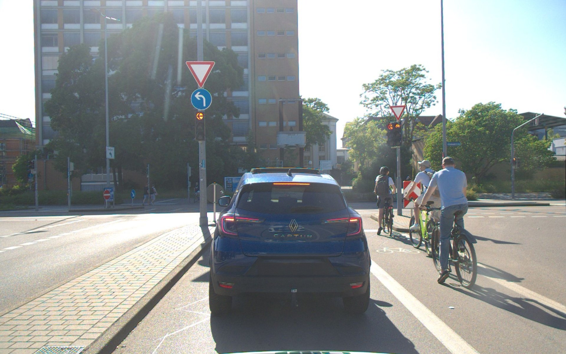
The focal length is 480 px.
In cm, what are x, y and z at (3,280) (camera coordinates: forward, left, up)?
(731, 437, -156)

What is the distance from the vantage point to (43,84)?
77836 mm

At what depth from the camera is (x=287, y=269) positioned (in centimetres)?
495

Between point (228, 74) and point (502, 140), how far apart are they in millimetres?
30497

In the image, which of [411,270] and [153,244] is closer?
[411,270]

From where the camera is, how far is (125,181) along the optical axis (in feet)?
214

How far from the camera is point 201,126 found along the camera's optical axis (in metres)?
54.2

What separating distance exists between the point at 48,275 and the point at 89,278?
1.42 metres

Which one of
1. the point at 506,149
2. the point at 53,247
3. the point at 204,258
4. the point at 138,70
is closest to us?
the point at 204,258

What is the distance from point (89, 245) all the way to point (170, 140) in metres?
42.5

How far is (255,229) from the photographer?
15.9 feet

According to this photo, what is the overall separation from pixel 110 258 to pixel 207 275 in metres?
2.52

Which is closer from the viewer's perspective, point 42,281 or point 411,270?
point 42,281

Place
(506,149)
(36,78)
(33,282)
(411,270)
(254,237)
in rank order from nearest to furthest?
(254,237) < (33,282) < (411,270) < (506,149) < (36,78)

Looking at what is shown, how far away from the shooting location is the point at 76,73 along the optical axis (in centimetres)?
4995

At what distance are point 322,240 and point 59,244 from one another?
354 inches

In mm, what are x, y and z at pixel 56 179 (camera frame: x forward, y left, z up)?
(65948, 31974, -697)

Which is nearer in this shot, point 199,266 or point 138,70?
point 199,266

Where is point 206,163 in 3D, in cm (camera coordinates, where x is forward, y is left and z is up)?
(5293, 898, 114)

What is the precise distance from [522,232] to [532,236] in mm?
766

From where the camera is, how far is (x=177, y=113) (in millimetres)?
50313

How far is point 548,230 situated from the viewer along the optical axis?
13.1 m

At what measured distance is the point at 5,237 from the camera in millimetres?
13670
